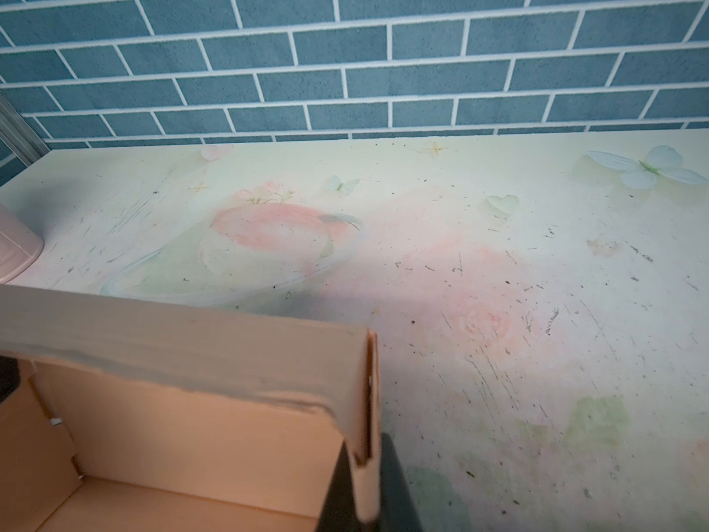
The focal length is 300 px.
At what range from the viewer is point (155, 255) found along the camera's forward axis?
0.34 m

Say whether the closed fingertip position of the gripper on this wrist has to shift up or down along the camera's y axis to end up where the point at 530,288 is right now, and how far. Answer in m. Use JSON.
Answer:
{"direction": "up", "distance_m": 0.034}

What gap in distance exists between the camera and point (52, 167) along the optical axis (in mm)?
509

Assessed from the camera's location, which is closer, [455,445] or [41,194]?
[455,445]

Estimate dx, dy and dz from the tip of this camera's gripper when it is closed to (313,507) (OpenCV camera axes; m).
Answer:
(-0.022, 0.052, 0.043)

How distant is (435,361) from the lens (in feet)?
0.76

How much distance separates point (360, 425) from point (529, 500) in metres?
0.16

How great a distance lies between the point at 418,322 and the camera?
25.5 cm

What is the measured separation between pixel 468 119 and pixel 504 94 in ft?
0.17

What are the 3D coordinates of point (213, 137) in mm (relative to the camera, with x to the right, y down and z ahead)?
(-238, -202, 520)

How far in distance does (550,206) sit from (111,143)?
0.71m

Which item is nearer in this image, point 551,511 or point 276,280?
point 551,511

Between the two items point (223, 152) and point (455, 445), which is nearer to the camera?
point (455, 445)

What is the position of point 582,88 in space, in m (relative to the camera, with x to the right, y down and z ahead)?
(0.307, -0.222, 0.403)

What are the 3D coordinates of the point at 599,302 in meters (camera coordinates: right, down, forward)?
(0.210, 0.029, 0.250)

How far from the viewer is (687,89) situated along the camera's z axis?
1.270 feet

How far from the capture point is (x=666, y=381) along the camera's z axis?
8.07 inches

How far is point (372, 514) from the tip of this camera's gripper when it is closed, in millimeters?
30

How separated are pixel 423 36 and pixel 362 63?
0.08 m

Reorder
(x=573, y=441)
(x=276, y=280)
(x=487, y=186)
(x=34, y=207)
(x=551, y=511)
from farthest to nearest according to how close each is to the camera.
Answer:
(x=34, y=207) → (x=487, y=186) → (x=276, y=280) → (x=573, y=441) → (x=551, y=511)

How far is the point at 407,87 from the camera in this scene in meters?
0.43

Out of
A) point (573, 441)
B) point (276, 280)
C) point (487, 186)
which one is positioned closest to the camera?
point (573, 441)

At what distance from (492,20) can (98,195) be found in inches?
22.34

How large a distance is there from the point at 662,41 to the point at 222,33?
1.817 feet

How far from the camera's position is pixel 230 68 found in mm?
445

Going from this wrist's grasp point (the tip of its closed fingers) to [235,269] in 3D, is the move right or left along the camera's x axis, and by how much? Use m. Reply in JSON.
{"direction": "left", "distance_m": 0.127}

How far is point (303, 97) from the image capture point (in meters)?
0.46
